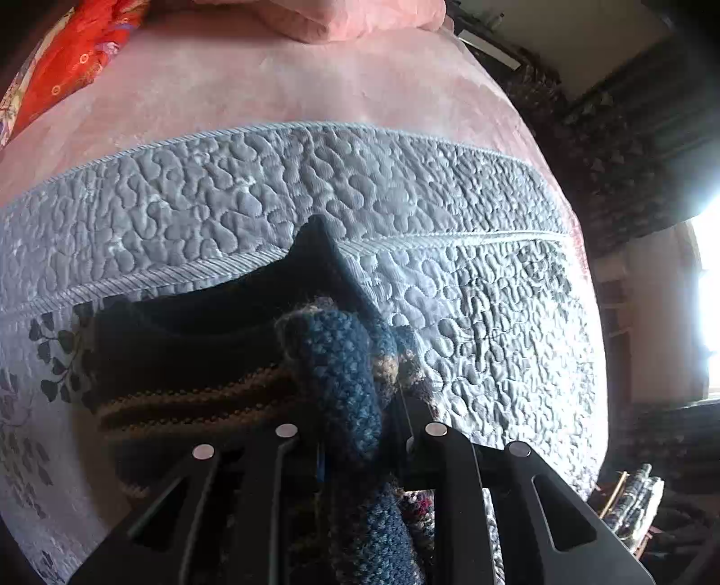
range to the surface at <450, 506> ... 4.7 cm
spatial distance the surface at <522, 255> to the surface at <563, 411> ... 26.3 cm
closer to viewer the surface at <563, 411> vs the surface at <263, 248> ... the surface at <263, 248>
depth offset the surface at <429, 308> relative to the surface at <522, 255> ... -8.0 cm
